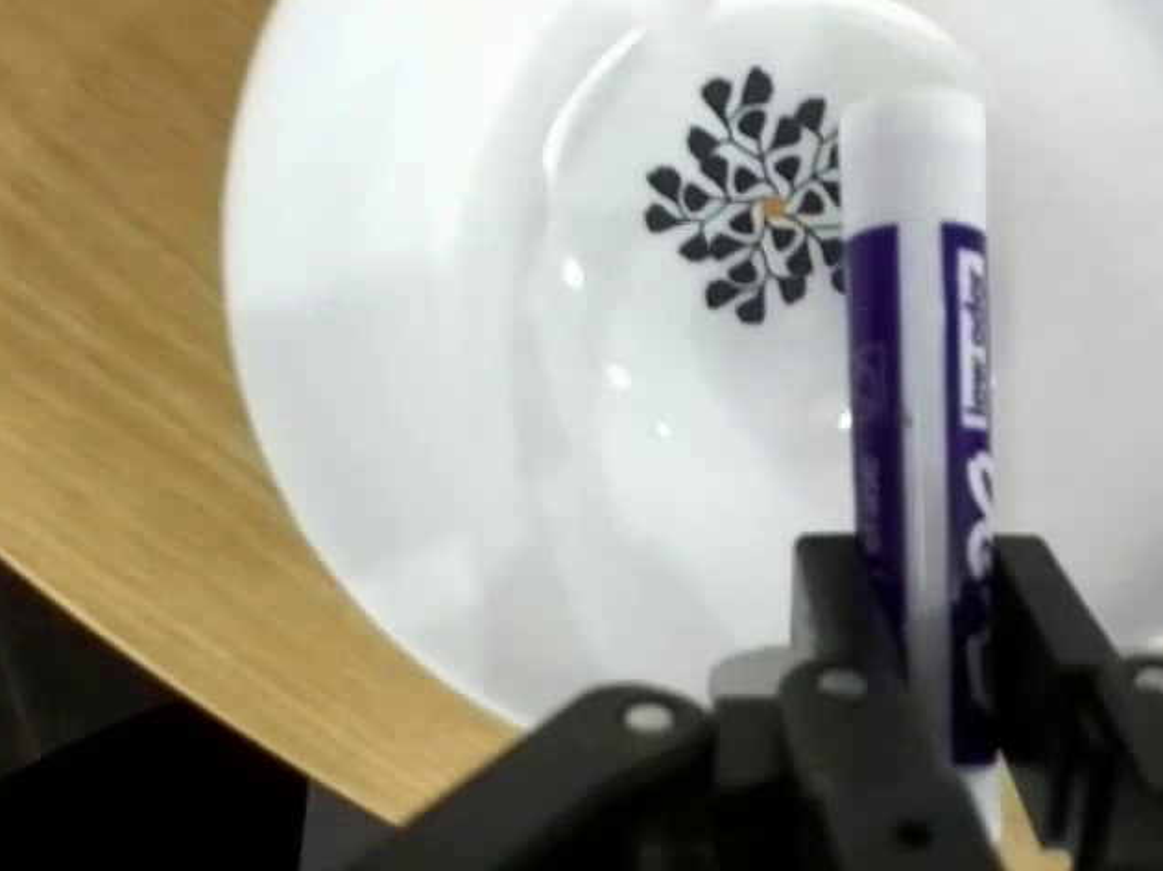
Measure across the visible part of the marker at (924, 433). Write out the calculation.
Actual span ≈ 1.6 cm
Edges: (851, 435), (989, 432)
Apparent span = √((989 − 851)² + (435 − 432)²) = 138 px
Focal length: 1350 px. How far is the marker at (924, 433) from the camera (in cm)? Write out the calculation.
Depth = focal length × actual span / apparent span = 1350 × 1.6 / 138 = 15.7 cm
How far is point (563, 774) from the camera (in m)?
0.112
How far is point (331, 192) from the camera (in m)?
0.160
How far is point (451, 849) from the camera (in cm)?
10.2
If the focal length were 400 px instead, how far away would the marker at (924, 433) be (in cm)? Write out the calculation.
Depth = focal length × actual span / apparent span = 400 × 1.6 / 138 = 4.6 cm
